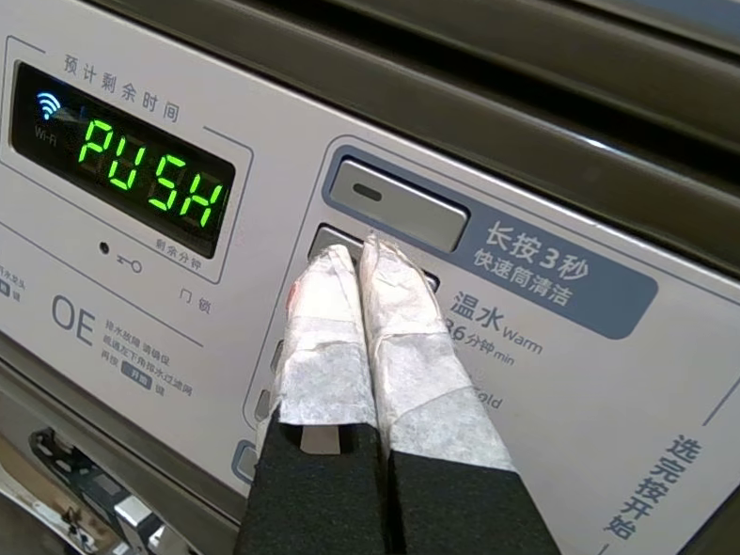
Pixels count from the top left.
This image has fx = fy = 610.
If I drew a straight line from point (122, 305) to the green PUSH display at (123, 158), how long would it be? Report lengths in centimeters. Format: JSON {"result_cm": 4.1}
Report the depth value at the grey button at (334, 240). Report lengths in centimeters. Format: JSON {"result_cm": 13.6}
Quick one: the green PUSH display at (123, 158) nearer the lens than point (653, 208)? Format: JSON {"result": false}
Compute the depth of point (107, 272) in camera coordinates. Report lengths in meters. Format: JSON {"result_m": 0.164}
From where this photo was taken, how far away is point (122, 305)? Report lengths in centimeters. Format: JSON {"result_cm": 16.6}
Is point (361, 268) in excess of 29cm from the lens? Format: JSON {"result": false}
